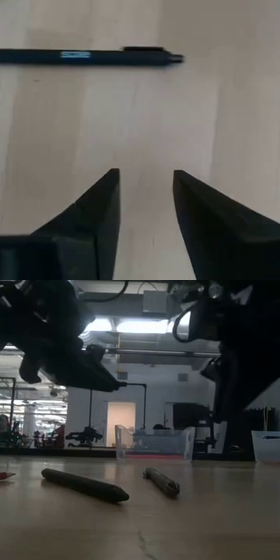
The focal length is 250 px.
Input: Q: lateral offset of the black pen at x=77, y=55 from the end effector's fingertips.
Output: 4.3 cm to the left
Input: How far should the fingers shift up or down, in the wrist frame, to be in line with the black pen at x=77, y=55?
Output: 4.9 cm up
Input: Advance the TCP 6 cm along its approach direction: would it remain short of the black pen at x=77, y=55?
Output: Yep
